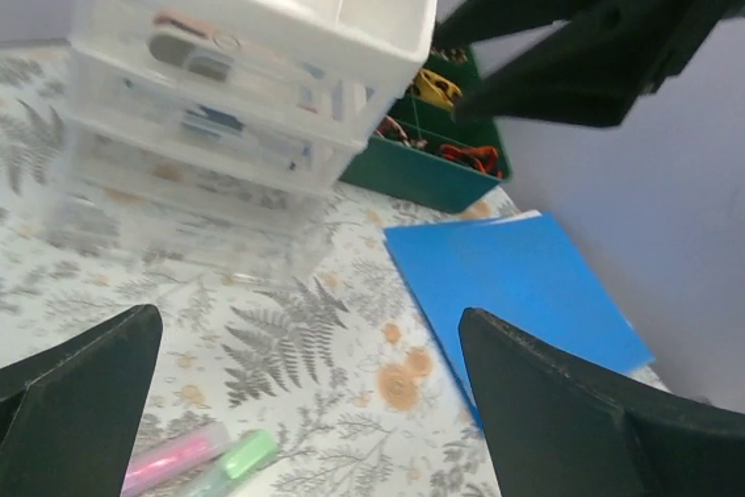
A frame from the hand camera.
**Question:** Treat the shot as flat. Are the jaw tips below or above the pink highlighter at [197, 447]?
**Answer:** Above.

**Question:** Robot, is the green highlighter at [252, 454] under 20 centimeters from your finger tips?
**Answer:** No.

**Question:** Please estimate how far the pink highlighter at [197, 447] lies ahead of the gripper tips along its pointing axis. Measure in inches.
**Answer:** 1.9 inches.

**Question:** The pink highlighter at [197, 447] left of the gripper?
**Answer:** Yes.

